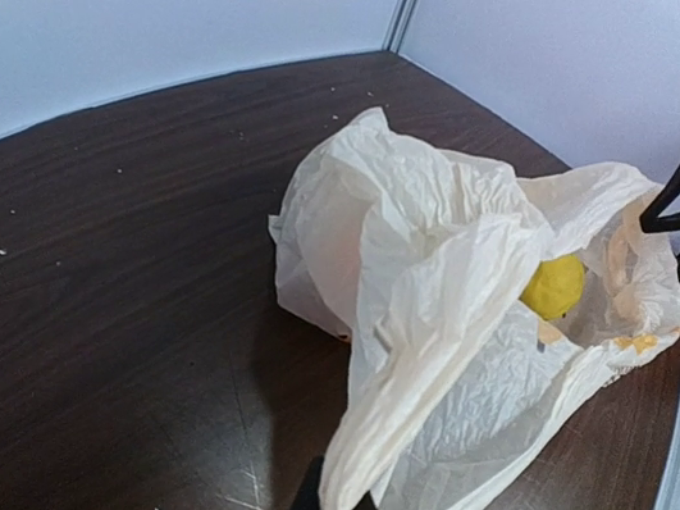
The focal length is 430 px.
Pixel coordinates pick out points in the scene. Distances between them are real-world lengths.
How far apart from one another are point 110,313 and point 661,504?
48.2 centimetres

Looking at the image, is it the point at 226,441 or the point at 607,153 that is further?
the point at 607,153

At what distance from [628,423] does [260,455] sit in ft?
1.07

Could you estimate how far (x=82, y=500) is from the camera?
187mm

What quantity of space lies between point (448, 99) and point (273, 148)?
0.38 metres

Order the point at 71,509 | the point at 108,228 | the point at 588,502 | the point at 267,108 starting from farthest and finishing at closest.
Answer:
the point at 267,108
the point at 108,228
the point at 588,502
the point at 71,509

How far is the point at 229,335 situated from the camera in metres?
0.29

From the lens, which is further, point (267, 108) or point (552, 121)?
point (552, 121)

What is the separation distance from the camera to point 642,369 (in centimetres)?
37.1

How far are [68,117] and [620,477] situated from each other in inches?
25.96

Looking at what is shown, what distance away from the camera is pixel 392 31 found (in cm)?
80.6

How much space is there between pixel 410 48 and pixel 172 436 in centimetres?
83.6

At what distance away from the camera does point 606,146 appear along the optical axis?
639mm

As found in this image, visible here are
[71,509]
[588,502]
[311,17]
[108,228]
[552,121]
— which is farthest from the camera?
[552,121]

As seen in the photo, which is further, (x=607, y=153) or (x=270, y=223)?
(x=607, y=153)

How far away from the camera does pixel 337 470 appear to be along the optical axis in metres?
0.08

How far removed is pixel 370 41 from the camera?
78.6 cm

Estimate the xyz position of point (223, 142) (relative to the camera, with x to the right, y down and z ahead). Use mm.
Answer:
(-125, -120, 440)

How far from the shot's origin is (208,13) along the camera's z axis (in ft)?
1.62

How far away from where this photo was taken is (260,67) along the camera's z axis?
1.944 feet

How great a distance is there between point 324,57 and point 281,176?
36.3cm

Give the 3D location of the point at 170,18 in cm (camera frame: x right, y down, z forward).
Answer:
(-21.1, -29.7, 45.8)

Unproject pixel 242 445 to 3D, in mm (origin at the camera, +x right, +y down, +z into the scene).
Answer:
(-59, 116, 241)
